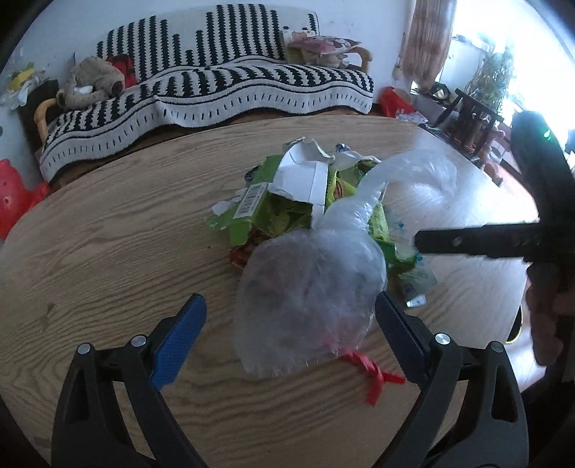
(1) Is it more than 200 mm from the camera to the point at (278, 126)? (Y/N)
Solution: Y
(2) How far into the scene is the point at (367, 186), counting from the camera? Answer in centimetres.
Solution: 14.7 cm
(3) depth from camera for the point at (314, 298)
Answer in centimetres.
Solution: 10.9 cm
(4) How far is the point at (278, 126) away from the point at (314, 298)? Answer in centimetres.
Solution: 38.1 cm
